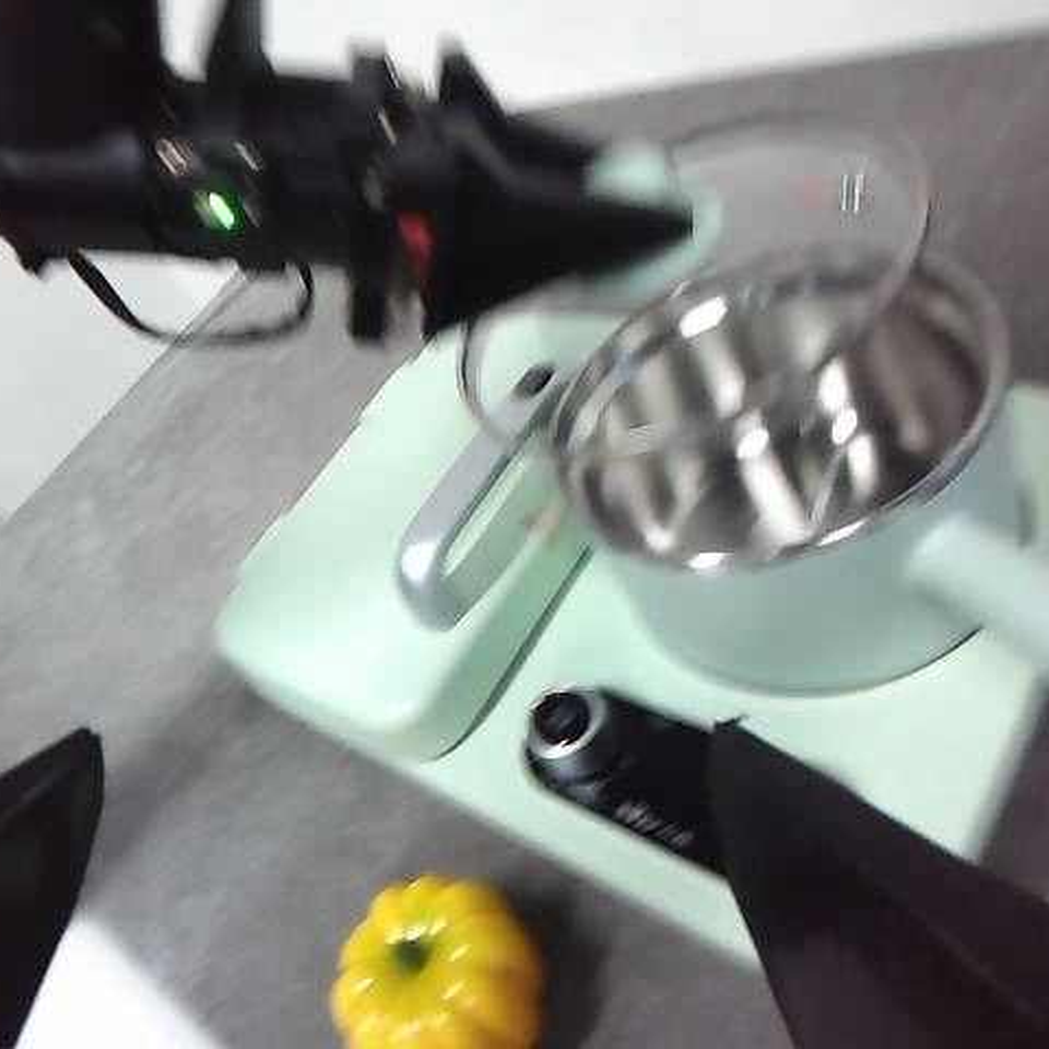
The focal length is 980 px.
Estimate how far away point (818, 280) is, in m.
0.363
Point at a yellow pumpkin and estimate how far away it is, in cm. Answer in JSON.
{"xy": [440, 962], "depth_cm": 37.4}
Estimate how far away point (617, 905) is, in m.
0.408
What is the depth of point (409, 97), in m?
0.311
